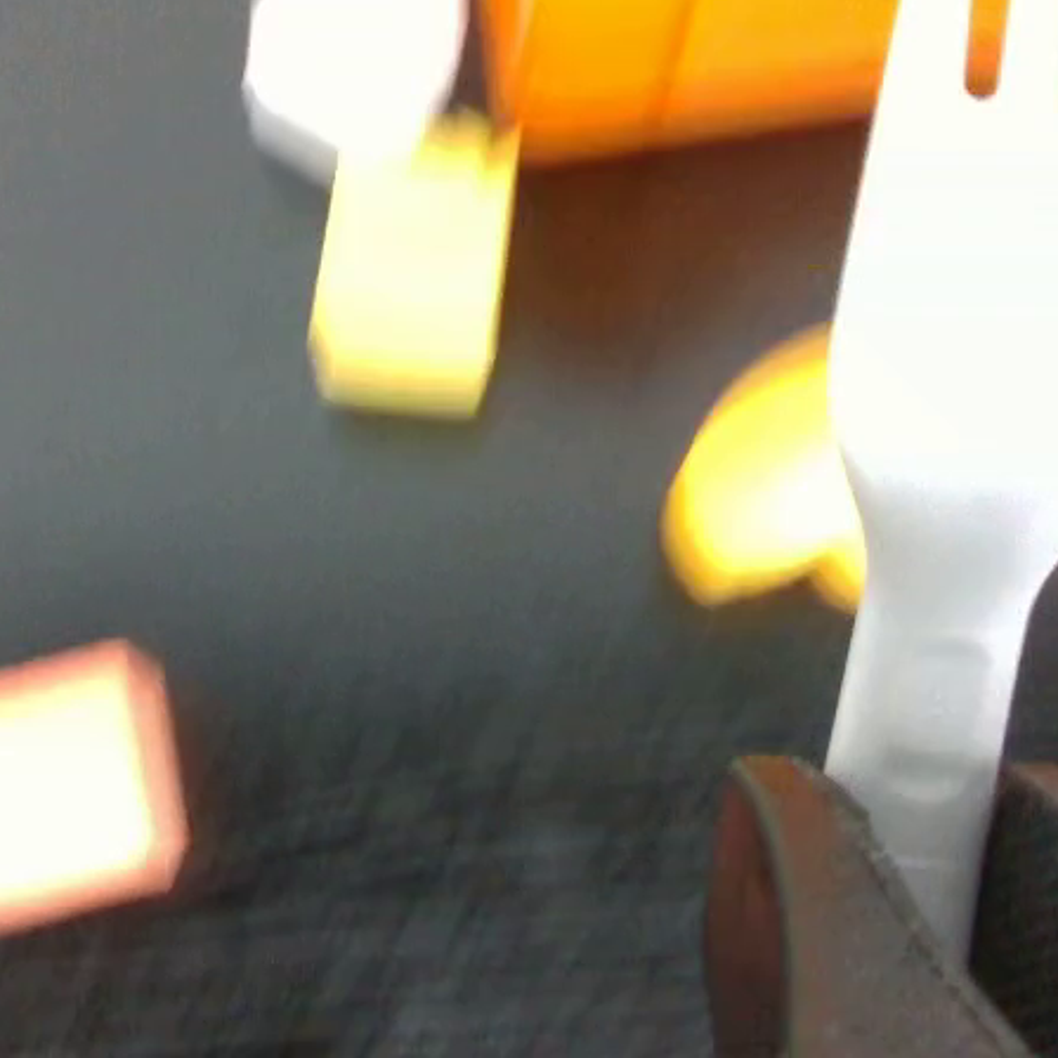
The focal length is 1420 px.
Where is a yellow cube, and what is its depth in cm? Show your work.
Location: (419, 225)
Opposite edges: (393, 413), (428, 136)
Size in the image = √((428 − 393)² + (413 − 136)²) = 279 px
Physical size ≈ 6.3 cm
Distance = focal length × physical size / size in the image = 1420 × 6.3 / 279 = 32.1 cm
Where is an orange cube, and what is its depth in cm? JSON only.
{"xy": [53, 752], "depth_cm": 27.7}
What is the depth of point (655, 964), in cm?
29.8
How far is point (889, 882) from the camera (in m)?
0.091
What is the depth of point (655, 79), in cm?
31.5
